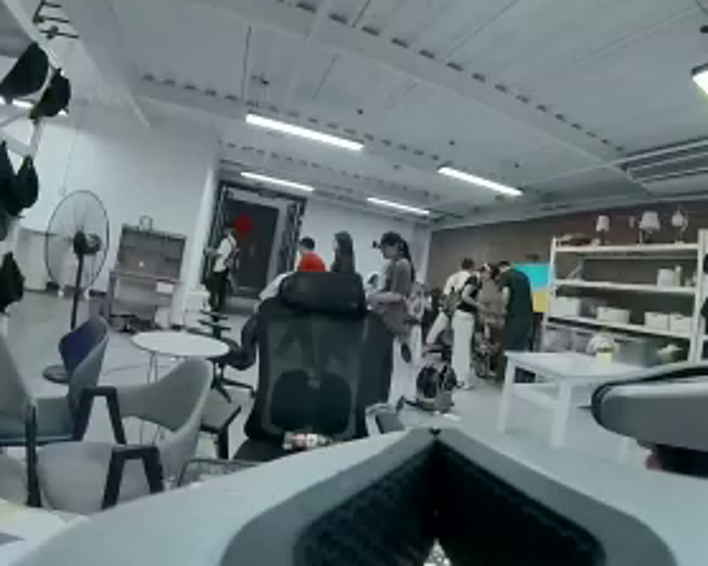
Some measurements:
1. Which is more close to camera, the point at (293, 59) or the point at (161, 354)?
the point at (161, 354)
2. distance from camera to the point at (686, 178)?
9.6 feet
3. Which is the more distant of the point at (544, 321) and the point at (211, 49)?
the point at (544, 321)
4. How far is the point at (201, 49) from the point at (686, 178)?
16.5 feet
5. how far away is the point at (635, 295) from the camera in this shot
11.5 feet
6. how far is it the point at (211, 49) to the point at (635, 295)
16.5 feet
7. i need the depth for the point at (201, 49)
10.3 feet
8. How far is the point at (544, 321) to the point at (161, 354)?
14.0 feet
